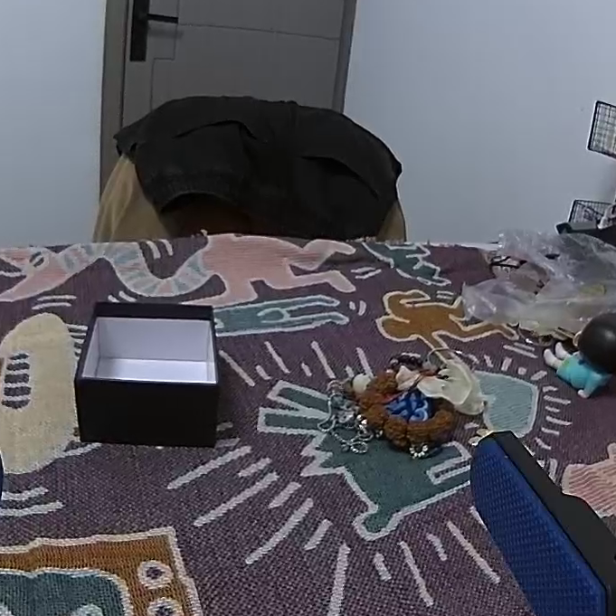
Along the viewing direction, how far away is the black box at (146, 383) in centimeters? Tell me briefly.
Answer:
Looks like 37.6 cm.
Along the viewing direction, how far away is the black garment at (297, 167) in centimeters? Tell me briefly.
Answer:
Looks like 92.0 cm.
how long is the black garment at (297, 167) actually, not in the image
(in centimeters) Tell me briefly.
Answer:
I'd say 48.5 cm.
